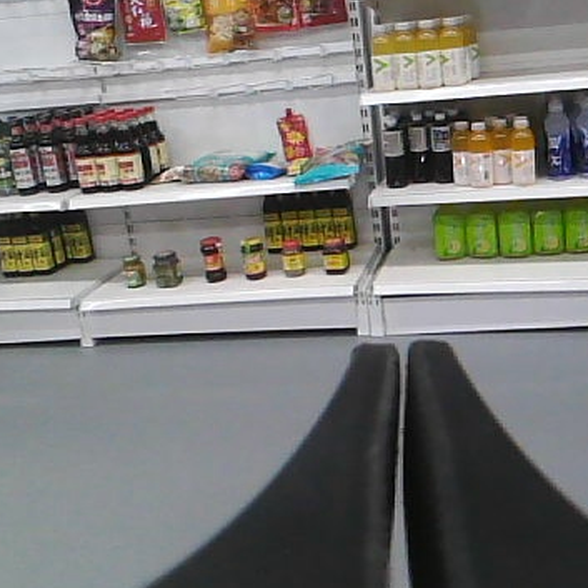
[INFO] the dark divider located at [305, 555] distance from fingertips: 5.4cm
